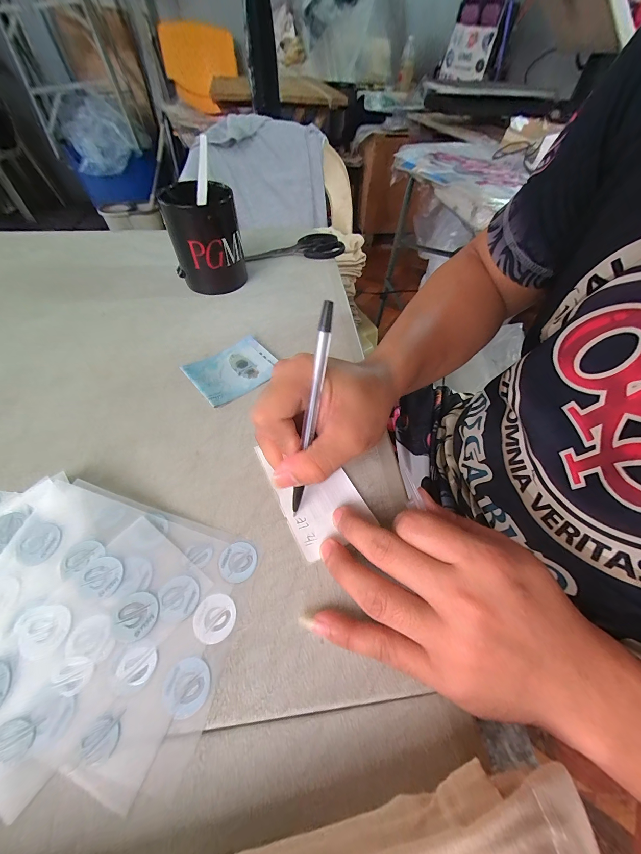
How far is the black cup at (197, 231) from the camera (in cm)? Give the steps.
Edge pixels: (192, 180), (214, 296)
Actual size across the view ≈ 14.4 cm
Size in the image = √((214 - 192)² + (296 - 180)²) = 118 px
Focal length ≈ 290 px
Distance from the camera = focal length · actual size / size in the image = 290 · 14.4 / 118 = 35.4 cm
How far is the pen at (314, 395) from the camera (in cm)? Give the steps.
Edge pixels: (330, 300), (295, 514)
Actual size across the view ≈ 13.8 cm
Size in the image = √((330 - 295)² + (514 - 300)²) = 217 px
Distance from the camera = focal length · actual size / size in the image = 290 · 13.8 / 217 = 18.4 cm
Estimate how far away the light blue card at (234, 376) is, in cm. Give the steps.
Edge pixels: (196, 388), (272, 354)
Actual size across the view ≈ 8.5 cm
Size in the image = √((272 - 196)² + (388 - 354)²) = 83 px
Distance from the camera = focal length · actual size / size in the image = 290 · 8.5 / 83 = 29.7 cm
